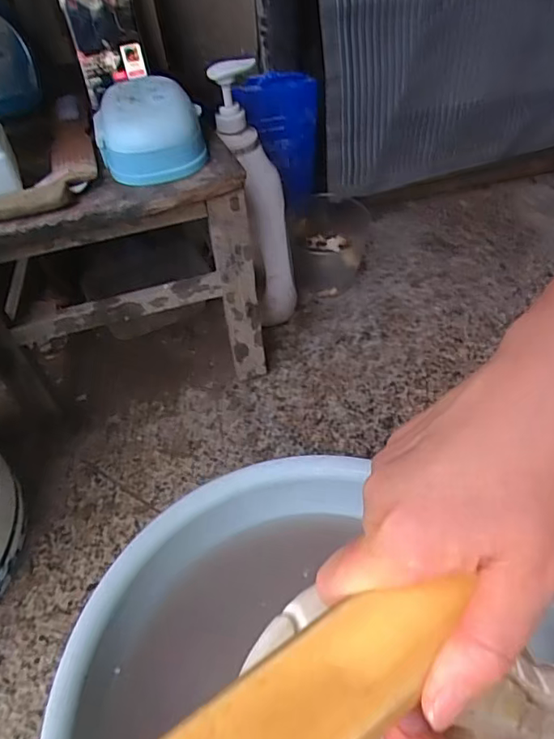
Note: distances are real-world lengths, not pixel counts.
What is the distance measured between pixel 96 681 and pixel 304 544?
0.177 m

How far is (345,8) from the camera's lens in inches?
24.97

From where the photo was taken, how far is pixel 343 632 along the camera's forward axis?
7.53 inches

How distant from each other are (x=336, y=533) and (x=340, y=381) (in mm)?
243

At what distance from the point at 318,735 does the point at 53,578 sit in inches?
16.83

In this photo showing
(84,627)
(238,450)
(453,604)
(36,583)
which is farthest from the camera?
(238,450)

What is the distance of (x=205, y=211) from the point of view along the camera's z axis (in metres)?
0.486

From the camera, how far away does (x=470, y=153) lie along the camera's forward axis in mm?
819

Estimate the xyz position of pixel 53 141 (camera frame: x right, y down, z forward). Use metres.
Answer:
(-0.220, -0.225, 0.515)

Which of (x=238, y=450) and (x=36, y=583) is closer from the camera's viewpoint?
(x=36, y=583)

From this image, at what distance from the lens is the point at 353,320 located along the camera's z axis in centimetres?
72.1

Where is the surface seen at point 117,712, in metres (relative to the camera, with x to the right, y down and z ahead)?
(-0.111, 0.236, 0.380)

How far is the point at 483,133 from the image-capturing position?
0.805 m

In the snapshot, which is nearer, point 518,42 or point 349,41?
point 349,41

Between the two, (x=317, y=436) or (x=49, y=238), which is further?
(x=317, y=436)

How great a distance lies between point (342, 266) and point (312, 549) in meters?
0.449

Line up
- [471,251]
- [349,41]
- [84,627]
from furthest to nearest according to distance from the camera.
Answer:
[471,251] > [349,41] > [84,627]

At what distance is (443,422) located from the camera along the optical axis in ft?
0.682

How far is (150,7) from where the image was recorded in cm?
56.5

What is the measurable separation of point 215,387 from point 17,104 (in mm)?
379

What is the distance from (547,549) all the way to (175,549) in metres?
0.305

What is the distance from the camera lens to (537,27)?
809mm

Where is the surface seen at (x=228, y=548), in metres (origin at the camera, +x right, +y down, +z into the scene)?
(-0.038, 0.141, 0.433)
